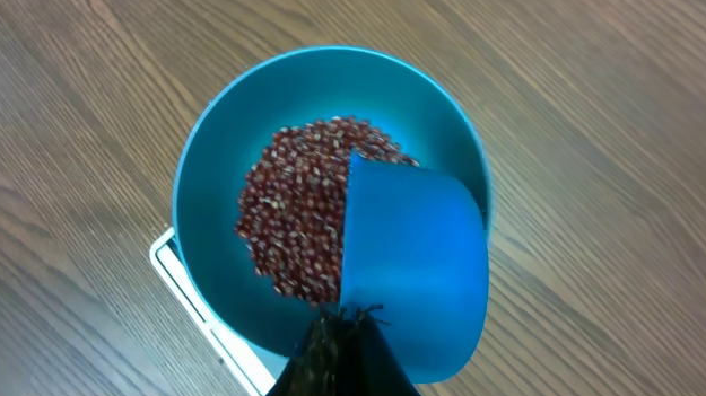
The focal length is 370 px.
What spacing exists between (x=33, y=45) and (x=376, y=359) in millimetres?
413

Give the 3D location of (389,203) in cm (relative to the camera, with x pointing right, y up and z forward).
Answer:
(1.1, -0.2, 11.6)

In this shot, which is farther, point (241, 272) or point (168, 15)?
point (168, 15)

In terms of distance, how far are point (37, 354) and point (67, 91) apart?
0.720 feet

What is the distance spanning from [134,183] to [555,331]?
35.2cm

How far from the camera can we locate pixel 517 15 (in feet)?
0.972

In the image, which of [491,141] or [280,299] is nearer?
[280,299]

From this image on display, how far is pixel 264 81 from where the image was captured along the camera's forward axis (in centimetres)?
20.7

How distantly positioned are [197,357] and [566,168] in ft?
1.065

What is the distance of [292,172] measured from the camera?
0.240m

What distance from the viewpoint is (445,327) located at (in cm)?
11.0

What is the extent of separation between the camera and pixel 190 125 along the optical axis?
0.303 meters

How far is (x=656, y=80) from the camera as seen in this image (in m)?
0.286

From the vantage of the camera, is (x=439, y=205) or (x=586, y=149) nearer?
(x=439, y=205)

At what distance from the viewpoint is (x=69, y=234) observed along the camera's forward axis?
30.1 cm

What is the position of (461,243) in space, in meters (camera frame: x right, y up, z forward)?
(0.034, -0.014, 0.114)

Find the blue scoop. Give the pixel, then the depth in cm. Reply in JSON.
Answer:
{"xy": [412, 266], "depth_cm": 10.8}

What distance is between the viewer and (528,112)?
0.289 meters
